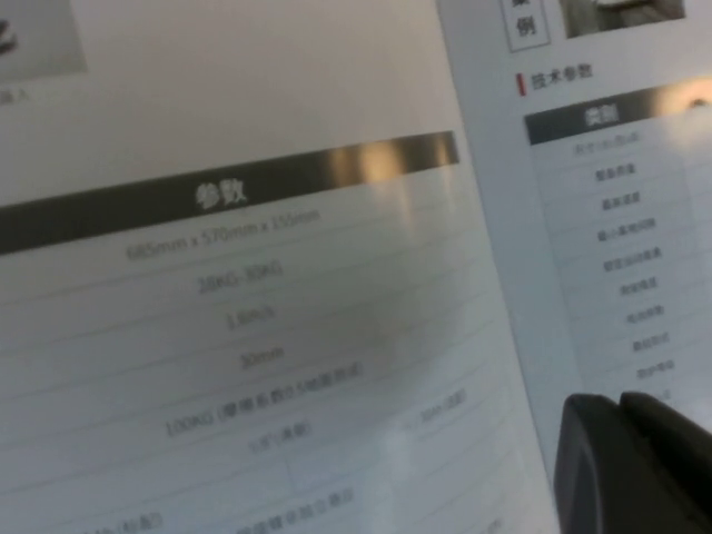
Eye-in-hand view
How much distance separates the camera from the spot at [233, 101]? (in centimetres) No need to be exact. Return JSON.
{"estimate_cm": 14}
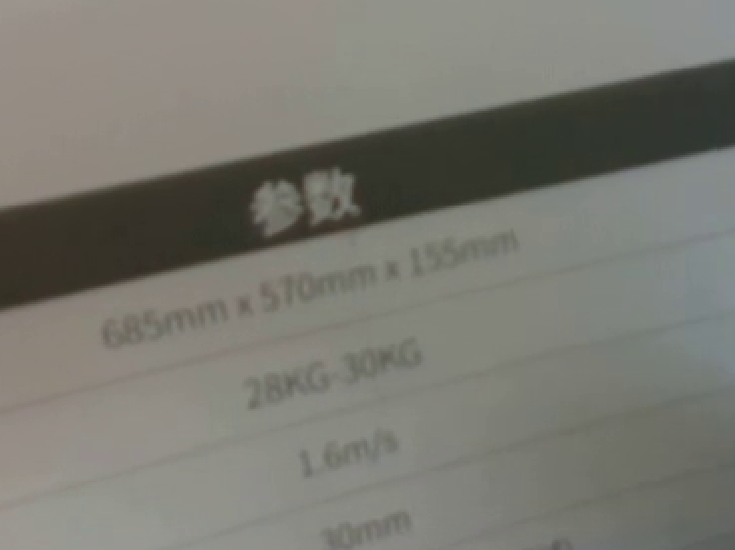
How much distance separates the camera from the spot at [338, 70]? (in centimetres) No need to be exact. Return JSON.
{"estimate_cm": 10}
